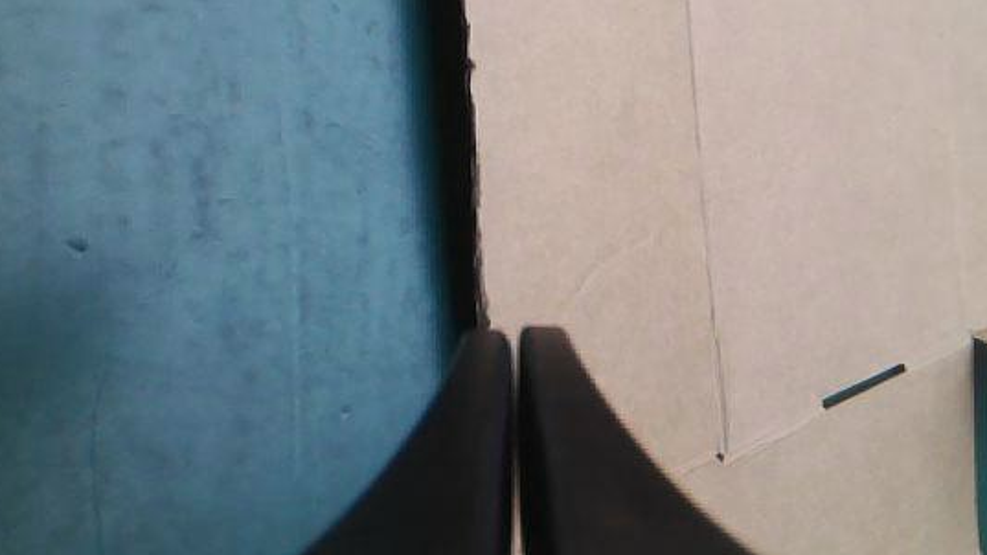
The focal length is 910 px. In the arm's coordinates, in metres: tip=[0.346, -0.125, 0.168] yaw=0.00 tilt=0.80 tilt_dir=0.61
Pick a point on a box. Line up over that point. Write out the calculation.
Box: pixel (811, 92)
Going straight down, the gripper lands at: (222, 333)
Gap right in the image: about 0.216 m
Gap up in the image: about 0.065 m
Image right, in the arm's axes = (cos(yaw), sin(yaw)) = (cos(0.00), sin(0.00)) = (1.000, 0.000)
Image up, in the arm's axes = (-sin(yaw), cos(yaw)) = (0.000, 1.000)
Move = gap right * image right + gap up * image up = 0.216 * (1.000, 0.000) + 0.065 * (0.000, 1.000) = (0.216, 0.065) m
Goal = tip + move = (0.346, -0.125) + (0.216, 0.065) = (0.562, -0.060) m
Distance to move = sqrt(0.216^2 + 0.065^2) = 0.226 m
Lined up to begin with (within 0.02 m)? 0.226 >= 0.02, so no
